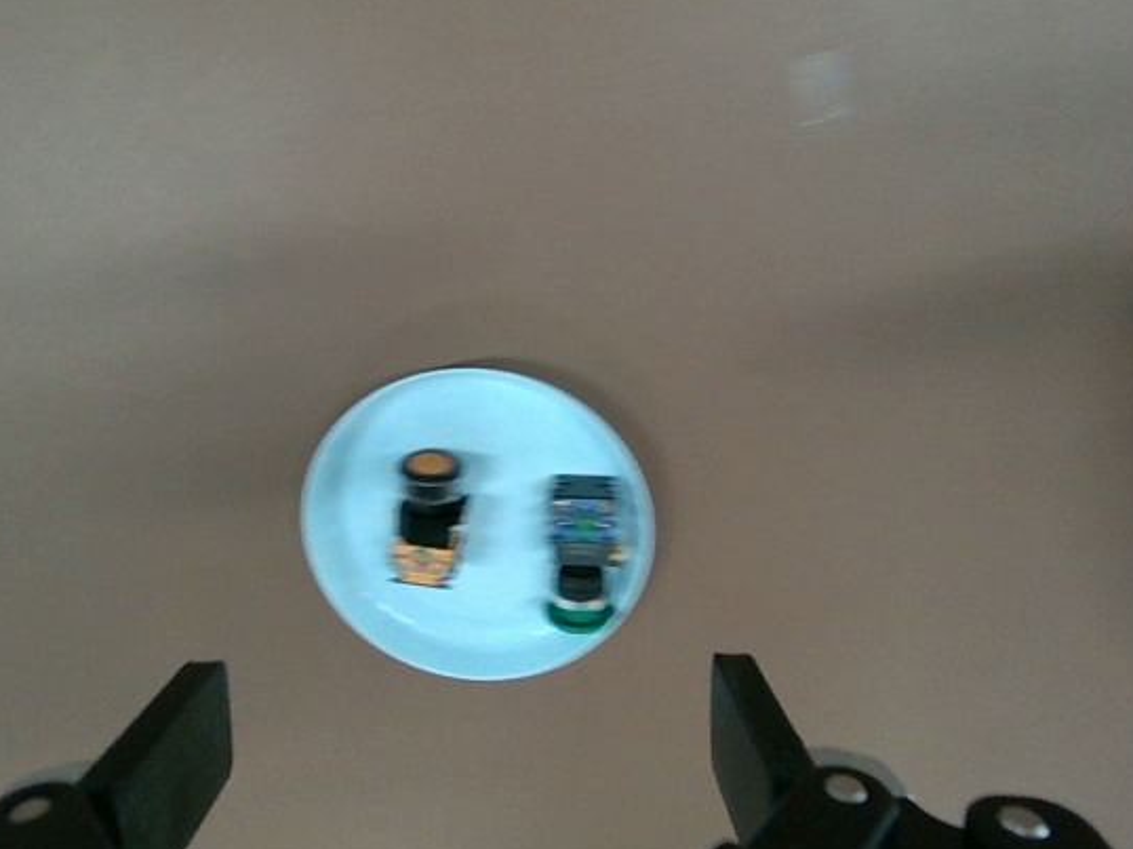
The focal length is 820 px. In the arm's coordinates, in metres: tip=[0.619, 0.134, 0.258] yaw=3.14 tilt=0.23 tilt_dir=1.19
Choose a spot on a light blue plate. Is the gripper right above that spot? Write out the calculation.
Light blue plate: at (517, 430)
Where the gripper would land: (552, 330)
Offset right in the image ≈ -0.019 m
Offset up in the image ≈ -0.054 m
Image right, in the arm's axes = (cos(yaw), sin(yaw)) = (cos(3.14), sin(3.14)) = (-1.000, 0.002)
Image up, in the arm's axes = (-sin(yaw), cos(yaw)) = (-0.002, -1.000)
Move = offset right × image right + offset up × image up = -0.019 × (-1.000, 0.002) + (-0.054) × (-0.002, -1.000) = (0.019, 0.054) m
Goal = tip + move = (0.619, 0.134) + (0.019, 0.054) = (0.638, 0.188) m
Length of the move = √(0.019² + 0.054²) = 0.057 m
Lined up (within 0.02 m)? 0.057 ≥ 0.02, so no
